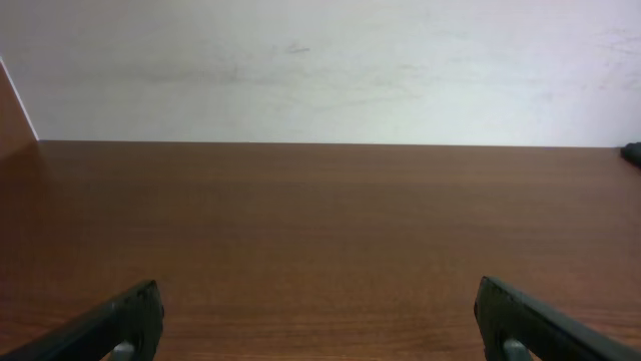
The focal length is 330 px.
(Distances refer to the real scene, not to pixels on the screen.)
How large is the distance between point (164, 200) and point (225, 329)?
9.61 inches

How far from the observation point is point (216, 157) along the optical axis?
0.569m

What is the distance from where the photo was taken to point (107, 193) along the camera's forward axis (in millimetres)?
466

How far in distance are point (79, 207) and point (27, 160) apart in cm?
22.6

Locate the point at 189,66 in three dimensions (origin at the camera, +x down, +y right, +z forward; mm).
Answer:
(-199, -231, 566)

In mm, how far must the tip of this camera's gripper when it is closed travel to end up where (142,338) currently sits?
48

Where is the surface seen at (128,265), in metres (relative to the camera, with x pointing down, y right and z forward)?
(0.089, -0.204, 0.341)

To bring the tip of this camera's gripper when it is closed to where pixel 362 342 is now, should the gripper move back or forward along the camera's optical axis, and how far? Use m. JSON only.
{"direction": "forward", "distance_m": 0.172}

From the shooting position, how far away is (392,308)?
29.7 centimetres

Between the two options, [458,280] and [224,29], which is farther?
[224,29]

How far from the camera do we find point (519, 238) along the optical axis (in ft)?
1.273

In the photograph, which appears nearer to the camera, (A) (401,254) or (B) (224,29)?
(A) (401,254)

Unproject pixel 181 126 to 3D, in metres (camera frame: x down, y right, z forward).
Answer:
(-0.103, -0.268, 0.620)

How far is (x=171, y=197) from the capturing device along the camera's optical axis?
1.509 ft

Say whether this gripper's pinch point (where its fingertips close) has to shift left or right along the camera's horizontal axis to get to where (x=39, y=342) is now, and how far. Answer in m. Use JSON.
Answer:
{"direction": "left", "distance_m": 0.052}

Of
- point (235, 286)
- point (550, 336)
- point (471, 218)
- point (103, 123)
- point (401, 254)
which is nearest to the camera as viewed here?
point (550, 336)

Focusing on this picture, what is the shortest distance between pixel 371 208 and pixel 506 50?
1.214 ft

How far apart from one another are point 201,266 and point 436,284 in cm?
24.1

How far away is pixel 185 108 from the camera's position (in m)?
0.602

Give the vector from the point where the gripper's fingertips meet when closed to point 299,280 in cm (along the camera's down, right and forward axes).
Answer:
(6.6, -2.1, 23.1)

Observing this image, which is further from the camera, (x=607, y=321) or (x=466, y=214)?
(x=466, y=214)

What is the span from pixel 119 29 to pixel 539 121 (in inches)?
30.00

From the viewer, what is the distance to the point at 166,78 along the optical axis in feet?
1.889

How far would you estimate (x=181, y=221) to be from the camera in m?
0.411

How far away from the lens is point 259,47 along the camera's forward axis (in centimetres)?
54.8

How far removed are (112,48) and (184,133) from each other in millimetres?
181

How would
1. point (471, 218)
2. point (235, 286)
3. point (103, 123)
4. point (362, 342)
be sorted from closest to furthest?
point (362, 342)
point (235, 286)
point (471, 218)
point (103, 123)
